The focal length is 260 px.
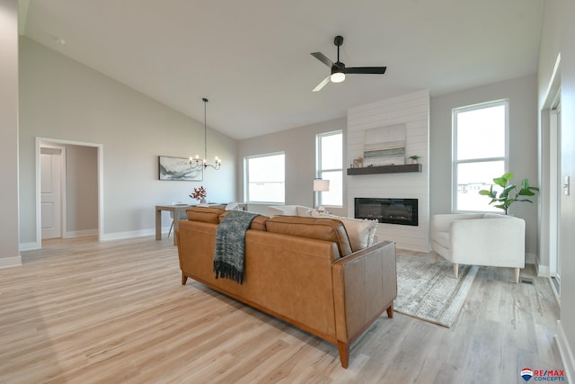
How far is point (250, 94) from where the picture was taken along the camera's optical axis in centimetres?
552

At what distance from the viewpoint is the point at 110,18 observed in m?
3.98

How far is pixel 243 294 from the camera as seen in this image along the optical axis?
225 cm

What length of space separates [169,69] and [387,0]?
4129mm

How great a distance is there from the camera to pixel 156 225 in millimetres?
5664

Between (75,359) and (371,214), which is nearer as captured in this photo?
(75,359)

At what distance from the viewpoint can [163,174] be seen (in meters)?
6.60

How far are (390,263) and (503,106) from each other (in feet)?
12.4

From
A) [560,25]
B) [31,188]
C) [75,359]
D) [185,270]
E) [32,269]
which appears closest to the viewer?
[75,359]

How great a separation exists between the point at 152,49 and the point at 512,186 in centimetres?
613

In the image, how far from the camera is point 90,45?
474cm

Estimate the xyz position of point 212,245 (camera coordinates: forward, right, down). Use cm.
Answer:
(252, -74, 52)

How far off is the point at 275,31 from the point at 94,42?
11.5 feet

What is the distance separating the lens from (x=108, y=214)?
572 centimetres

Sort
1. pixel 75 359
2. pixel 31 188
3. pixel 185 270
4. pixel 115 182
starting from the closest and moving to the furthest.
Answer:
pixel 75 359, pixel 185 270, pixel 31 188, pixel 115 182

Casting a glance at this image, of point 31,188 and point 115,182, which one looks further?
point 115,182

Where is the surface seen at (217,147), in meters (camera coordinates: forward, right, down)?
(7.78, -2.12, -1.37)

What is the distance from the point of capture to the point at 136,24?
4012mm

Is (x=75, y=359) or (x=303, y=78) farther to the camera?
(x=303, y=78)

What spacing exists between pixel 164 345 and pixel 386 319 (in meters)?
1.77

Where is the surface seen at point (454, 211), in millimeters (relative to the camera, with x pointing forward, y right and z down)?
(4488, 2929, 347)

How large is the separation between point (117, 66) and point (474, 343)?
7038mm

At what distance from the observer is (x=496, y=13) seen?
2900 millimetres
